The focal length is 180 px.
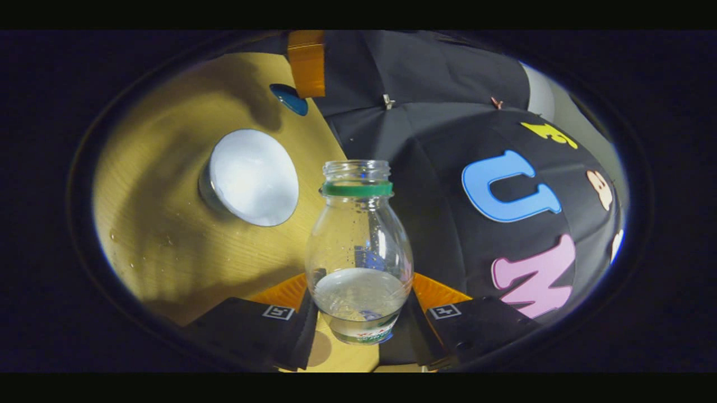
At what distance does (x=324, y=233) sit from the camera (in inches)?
3.73

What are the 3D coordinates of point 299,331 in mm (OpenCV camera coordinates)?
(-27, 66, 61)

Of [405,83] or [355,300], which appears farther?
[405,83]

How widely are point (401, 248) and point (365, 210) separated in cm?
3.2

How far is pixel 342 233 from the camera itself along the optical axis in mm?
92

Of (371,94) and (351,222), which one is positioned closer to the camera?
(351,222)

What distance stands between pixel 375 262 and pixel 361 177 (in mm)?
51

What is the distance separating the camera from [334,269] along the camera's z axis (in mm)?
92

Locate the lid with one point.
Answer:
(288, 99)

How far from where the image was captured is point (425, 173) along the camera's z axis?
0.476 metres

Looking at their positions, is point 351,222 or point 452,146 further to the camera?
point 452,146

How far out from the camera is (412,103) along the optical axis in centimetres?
46.7

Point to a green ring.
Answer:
(357, 188)

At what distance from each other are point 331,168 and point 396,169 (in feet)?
1.484

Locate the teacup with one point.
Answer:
(252, 176)

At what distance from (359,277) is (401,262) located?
0.084ft

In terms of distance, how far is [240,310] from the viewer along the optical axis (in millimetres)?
63

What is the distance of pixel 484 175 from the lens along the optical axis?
1.313ft

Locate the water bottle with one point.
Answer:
(358, 252)

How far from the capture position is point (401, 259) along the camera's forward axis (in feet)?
0.315

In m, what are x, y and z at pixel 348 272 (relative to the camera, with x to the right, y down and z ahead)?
(-0.006, 0.041, 0.090)
